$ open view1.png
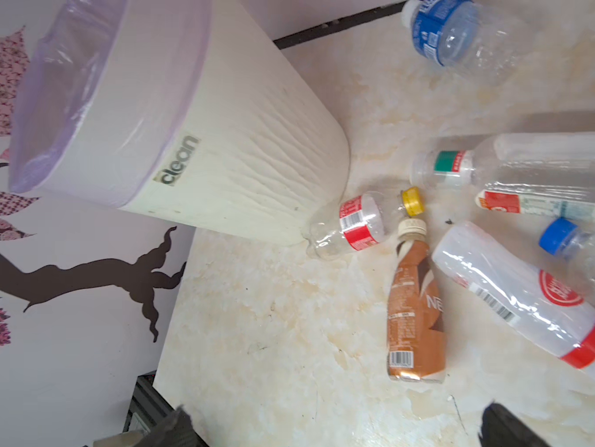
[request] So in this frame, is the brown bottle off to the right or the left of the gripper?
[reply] right
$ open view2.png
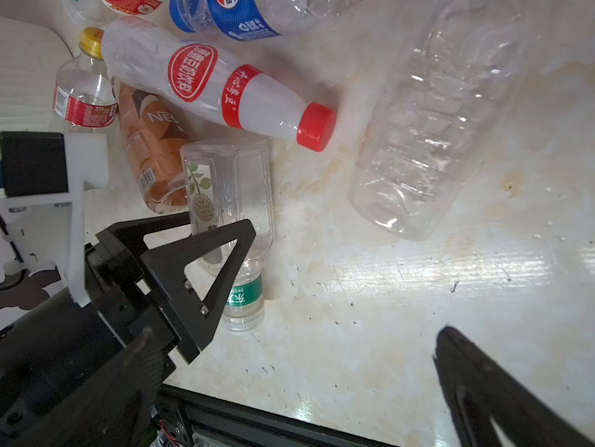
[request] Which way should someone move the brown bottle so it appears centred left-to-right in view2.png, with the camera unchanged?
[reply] right
